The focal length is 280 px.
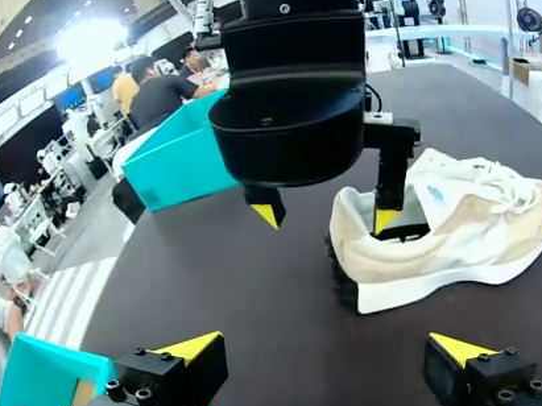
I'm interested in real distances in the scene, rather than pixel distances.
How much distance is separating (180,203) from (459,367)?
61.1cm

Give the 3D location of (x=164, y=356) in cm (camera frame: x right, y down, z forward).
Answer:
(-3.6, 4.6, 7.4)

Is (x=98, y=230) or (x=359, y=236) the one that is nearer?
(x=359, y=236)

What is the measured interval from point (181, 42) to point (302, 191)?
652.1cm

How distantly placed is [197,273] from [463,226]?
0.36 metres

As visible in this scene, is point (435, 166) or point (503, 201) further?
point (435, 166)

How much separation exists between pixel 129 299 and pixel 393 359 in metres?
0.42

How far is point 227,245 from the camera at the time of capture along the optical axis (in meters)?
0.43

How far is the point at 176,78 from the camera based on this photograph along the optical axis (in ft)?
5.78

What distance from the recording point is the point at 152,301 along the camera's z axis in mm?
398

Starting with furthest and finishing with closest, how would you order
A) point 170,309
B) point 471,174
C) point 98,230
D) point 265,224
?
1. point 98,230
2. point 265,224
3. point 170,309
4. point 471,174

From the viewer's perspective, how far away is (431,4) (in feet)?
11.24

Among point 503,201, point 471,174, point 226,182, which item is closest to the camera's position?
point 503,201

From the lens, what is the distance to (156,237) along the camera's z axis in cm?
54.0

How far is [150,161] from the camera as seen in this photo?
1.783ft

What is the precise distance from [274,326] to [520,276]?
0.28 meters

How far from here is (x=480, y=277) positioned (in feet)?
0.69

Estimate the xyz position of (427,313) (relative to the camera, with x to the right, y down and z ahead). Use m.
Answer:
(0.152, 0.108, 0.228)

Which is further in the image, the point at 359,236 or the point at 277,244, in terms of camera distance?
the point at 277,244

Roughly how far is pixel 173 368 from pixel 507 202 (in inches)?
10.23

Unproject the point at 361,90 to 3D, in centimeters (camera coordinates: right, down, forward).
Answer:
(3.7, -4.9, 10.9)

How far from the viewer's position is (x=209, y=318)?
0.33 m

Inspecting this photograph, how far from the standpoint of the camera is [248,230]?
440mm
